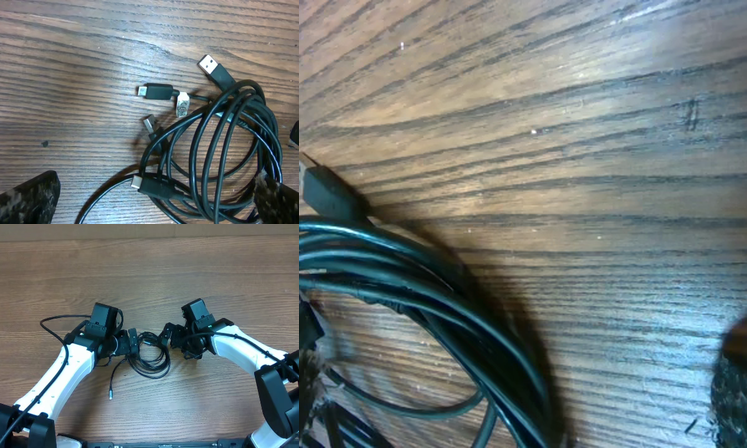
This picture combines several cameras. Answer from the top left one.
Query: How much deeper does the spot at <293, 176> sit in the image than the white tag at <182, 104>?
a: 5.1 cm b: 10.9 cm
Result: a
Query: How far from the camera would you say the flat plug at <215, 67> is?
a: 9.9 cm b: 16.6 cm c: 27.9 cm
Result: b
Query: Check the photo: how much farther is the spot at <81, 50> than the spot at <50, 213>?
a: 8.6 cm b: 3.8 cm c: 5.7 cm d: 13.1 cm
Result: c
